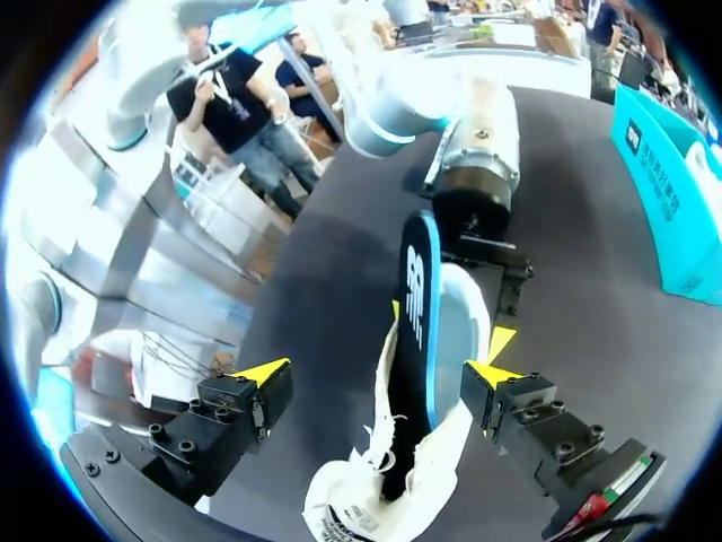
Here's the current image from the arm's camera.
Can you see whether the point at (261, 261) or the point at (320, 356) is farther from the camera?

point at (261, 261)

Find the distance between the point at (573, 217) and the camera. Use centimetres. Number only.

23.6

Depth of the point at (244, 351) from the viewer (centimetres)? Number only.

35.7

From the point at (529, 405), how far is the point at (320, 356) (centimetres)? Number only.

27.5

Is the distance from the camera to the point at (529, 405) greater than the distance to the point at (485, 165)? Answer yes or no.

no

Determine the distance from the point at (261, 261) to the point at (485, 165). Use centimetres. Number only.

120.2

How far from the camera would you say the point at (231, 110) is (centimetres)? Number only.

79.4

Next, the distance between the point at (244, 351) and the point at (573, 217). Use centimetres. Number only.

56.2

